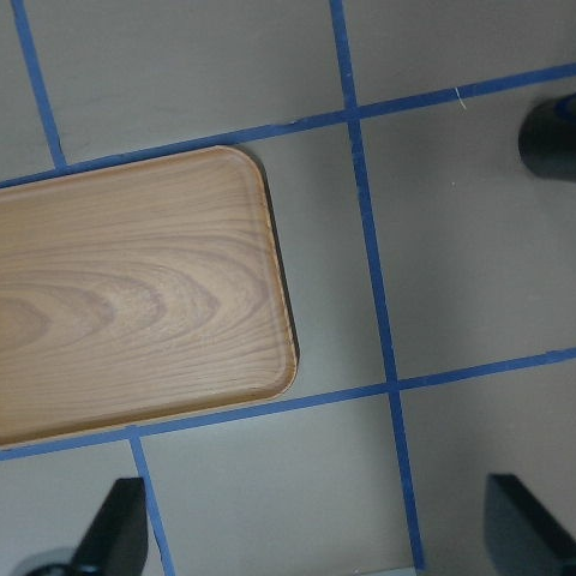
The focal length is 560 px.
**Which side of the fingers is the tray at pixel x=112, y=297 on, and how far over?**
14.8 centimeters to the left.

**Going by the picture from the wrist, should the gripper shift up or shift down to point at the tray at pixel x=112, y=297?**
Up.

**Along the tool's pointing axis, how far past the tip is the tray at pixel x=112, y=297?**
32.3 centimeters.

